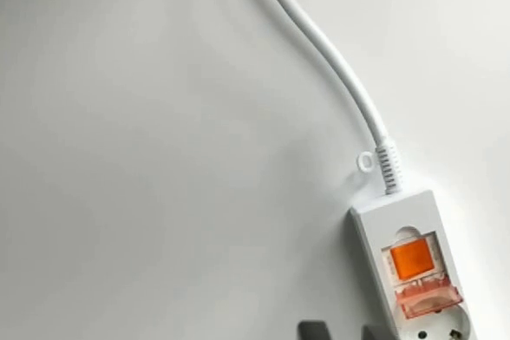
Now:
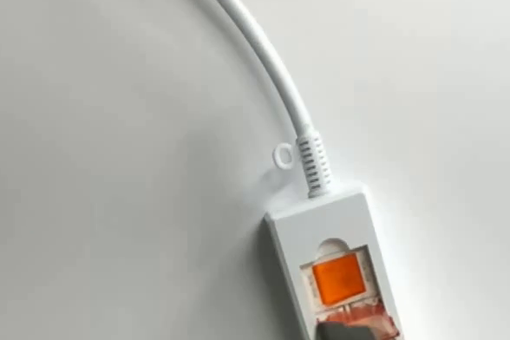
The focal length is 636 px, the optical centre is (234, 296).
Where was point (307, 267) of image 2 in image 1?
[386, 250]
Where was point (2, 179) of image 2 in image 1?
[138, 187]
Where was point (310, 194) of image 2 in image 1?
[387, 192]
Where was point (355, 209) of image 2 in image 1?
[424, 203]
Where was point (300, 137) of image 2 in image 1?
[378, 146]
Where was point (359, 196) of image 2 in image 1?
[428, 192]
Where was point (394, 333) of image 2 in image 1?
[458, 300]
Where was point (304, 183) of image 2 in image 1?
[381, 182]
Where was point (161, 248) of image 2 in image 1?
[264, 238]
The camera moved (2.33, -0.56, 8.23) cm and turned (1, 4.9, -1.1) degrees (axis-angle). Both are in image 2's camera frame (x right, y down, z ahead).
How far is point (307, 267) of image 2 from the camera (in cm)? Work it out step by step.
Same point in image 1: (386, 250)
Lens distortion: small
Without the rotation = (386, 250) rotated by (-1, -4.9, 1.1) degrees = (330, 264)
Disparity in x = 330 − 307 = 23 px
Pixels from centre = 330 − 234 = 96 px
Depth = (focal length × move right − pixels from centre × move ahead) / disparity = (636 × 2.33 − 96 × 8.23) / 23 = (1481.88 − 790.08) / 23 = 691.8 / 23 = 30.1 cm
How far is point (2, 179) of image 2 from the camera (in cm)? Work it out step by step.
Same point in image 1: (138, 187)
Lens distortion: small
Without the rotation = (138, 187) rotated by (-1, -4.9, 1.1) degrees = (84, 194)
Disparity in x = 84 − 2 = 82 px
Pixels from centre = 84 − 234 = -150 px
Depth = (focal length × move right − pixels from centre × move ahead) / disparity = (636 × 2.33 − (-150) × 8.23) / 82 = (1481.88 − (-1234.5)) / 82 = 2716.38 / 82 = 33.1 cm
